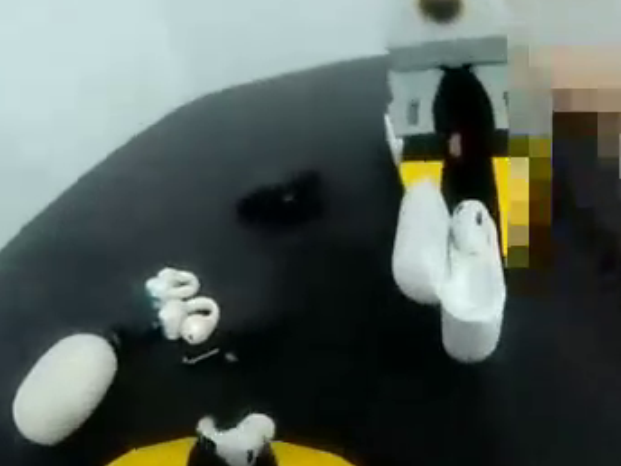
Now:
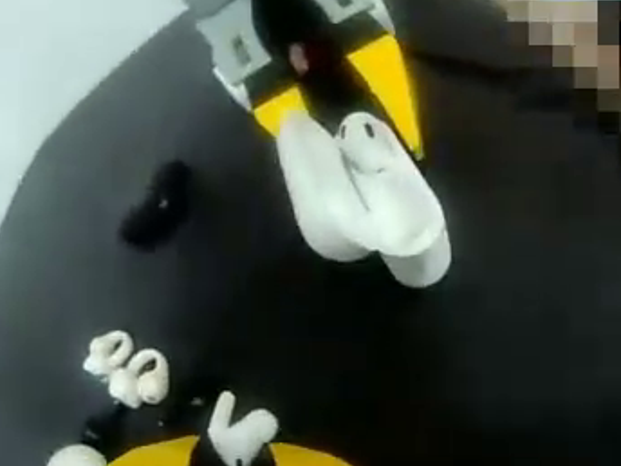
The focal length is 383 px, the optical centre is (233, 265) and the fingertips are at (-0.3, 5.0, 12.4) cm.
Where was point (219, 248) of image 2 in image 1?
[314, 253]
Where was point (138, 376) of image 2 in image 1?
[188, 314]
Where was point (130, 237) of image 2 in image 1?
[241, 208]
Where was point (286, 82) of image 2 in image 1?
[436, 154]
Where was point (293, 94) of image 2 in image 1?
[436, 166]
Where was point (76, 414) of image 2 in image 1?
[112, 316]
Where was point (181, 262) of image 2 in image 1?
[274, 248]
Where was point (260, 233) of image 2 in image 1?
[355, 257]
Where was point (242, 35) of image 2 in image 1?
[421, 100]
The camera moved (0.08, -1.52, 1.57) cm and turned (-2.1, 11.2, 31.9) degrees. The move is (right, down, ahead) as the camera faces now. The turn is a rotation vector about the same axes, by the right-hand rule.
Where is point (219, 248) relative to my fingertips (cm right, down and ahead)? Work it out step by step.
Match in image 1: (314, 253)
Lens distortion: small
Without the rotation = (314, 253) rotated by (2.1, -11.2, -31.9) degrees = (220, 220)
Shift in y = 220 - 248 = -28 px
Pixels from centre = 220 - 265 = -45 px
Depth = (focal length * move down - pixels from centre * move ahead) / shift = (383 * (-1.52) - (-45) * 1.57) / (-28) = (-582.16 - (-70.65)) / (-28) = -511.51 / (-28) = 18.3 cm
Right of the camera = (x - centre x) * depth / focal length = (219 - 233) * 18.3 / 383 = -0.7 cm
Down from the camera = (y - centre y) * depth / focal length = (248 - 265) * 18.3 / 383 = -0.8 cm
Offset = (right, down, depth) - fingertips = (-0.7, -0.8, 18.3) - (-0.3, 5.0, 12.4) = (-0.4, -5.8, 5.9) cm
Would closing now pinch that exact spot? no
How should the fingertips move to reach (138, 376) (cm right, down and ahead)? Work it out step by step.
Match in image 1: (188, 314)
Lens distortion: too large to triangulate
Depth by eye: about 16.3 cm
Right of the camera: about -4.3 cm
Down from the camera: about 5.0 cm
Offset = (right, down, depth) - fingertips = (-4.3, 5.0, 16.3) - (-0.3, 5.0, 12.4) = (-4.0, 0.0, 3.9) cm
Would closing now pinch that exact spot? no
